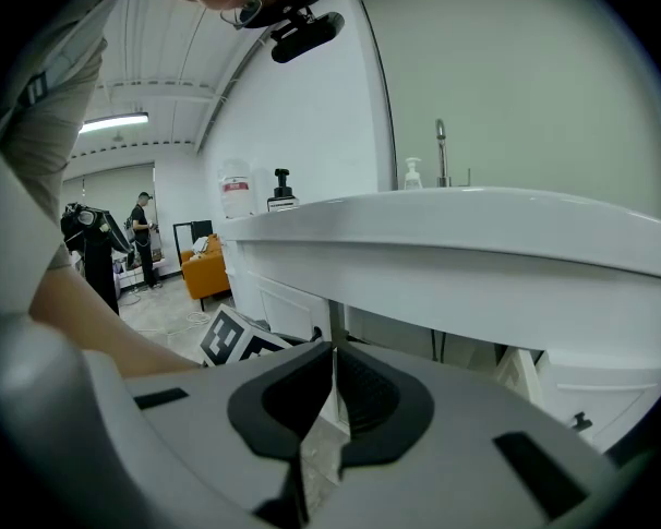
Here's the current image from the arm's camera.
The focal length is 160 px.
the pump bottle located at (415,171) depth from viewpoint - 0.445 metres.
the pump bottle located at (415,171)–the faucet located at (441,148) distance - 0.107 metres.
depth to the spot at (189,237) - 2.554 metres.
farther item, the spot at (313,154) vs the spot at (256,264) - The spot at (313,154).
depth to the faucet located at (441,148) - 0.372 metres.
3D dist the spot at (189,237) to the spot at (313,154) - 3.116 metres.
